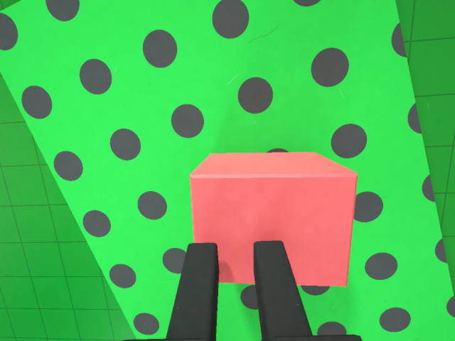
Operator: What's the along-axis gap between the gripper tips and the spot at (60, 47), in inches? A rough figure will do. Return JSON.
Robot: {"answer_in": 4}
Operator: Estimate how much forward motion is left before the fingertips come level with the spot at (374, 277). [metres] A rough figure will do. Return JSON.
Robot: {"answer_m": 0.05}
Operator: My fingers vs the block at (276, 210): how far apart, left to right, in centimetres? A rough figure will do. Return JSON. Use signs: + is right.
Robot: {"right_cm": 2}
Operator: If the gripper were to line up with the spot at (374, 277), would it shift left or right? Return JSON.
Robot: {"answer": "right"}
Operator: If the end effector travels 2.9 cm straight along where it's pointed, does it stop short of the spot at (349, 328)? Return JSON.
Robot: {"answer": true}
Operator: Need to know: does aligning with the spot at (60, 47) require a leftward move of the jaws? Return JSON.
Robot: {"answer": true}
